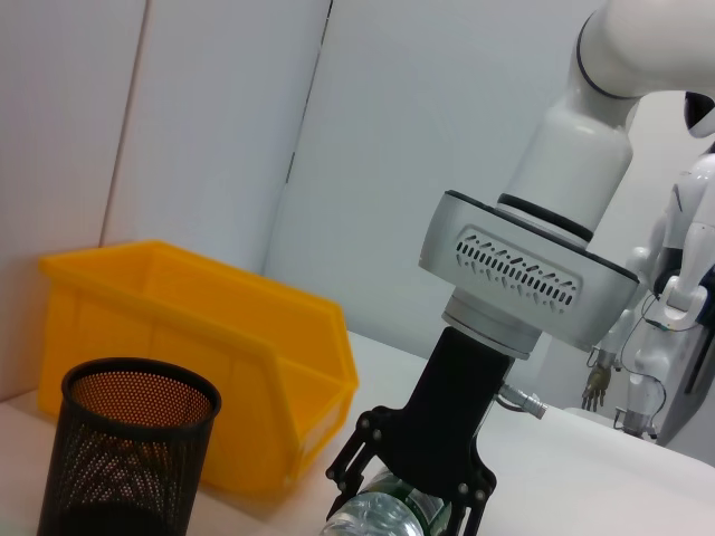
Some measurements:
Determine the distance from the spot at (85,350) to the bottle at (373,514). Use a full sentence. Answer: Taking depth into account, the spot at (85,350) and the bottle at (373,514) are 23.4cm apart.
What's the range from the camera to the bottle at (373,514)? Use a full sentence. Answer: The distance from the camera to the bottle at (373,514) is 39.0cm.
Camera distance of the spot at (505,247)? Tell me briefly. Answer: The spot at (505,247) is at a depth of 38.0cm.
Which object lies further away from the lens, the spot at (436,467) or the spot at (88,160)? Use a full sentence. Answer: Depth comparison of the spot at (436,467) and the spot at (88,160): the farther is the spot at (88,160).
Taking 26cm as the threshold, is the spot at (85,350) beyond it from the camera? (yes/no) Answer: yes
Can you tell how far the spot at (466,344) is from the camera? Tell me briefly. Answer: The spot at (466,344) sits 40.7cm from the camera.
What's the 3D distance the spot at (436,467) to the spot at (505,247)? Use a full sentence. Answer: The distance of the spot at (436,467) from the spot at (505,247) is about 14.0cm.
